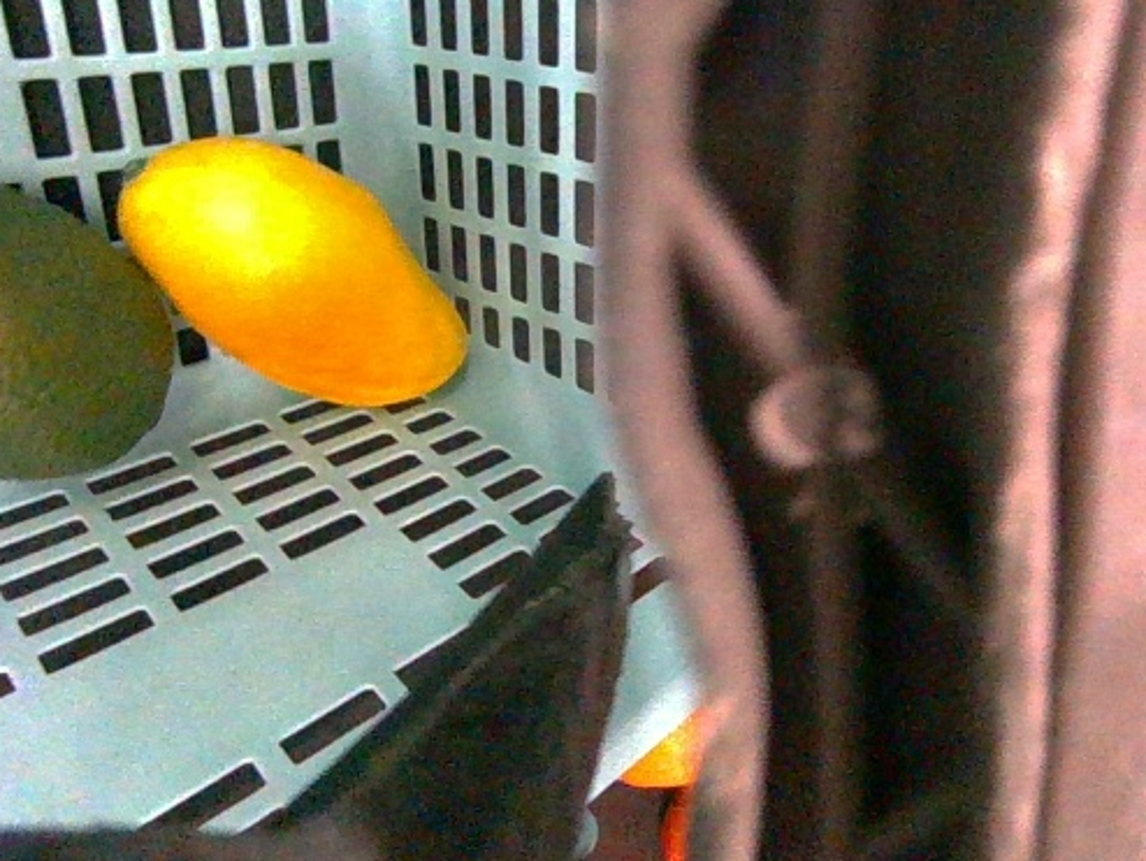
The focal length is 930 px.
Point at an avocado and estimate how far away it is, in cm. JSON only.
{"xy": [73, 335], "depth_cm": 21.4}
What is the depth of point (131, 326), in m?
0.227
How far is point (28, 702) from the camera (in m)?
0.217
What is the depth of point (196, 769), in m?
0.209
